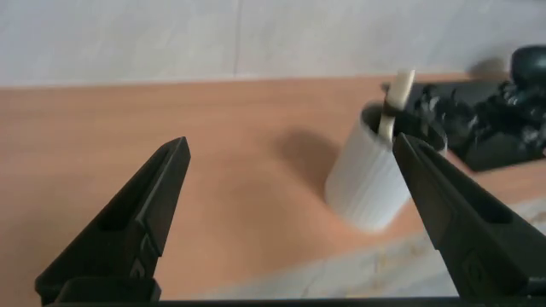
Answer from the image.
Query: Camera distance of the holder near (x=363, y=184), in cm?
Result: 47.9 cm
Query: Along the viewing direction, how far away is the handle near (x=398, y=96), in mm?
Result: 377 mm
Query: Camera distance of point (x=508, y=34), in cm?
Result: 109.2 cm
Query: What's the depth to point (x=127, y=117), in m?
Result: 0.632 m
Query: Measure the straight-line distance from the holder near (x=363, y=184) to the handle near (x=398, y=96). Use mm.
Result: 166 mm
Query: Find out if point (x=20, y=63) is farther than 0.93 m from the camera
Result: no
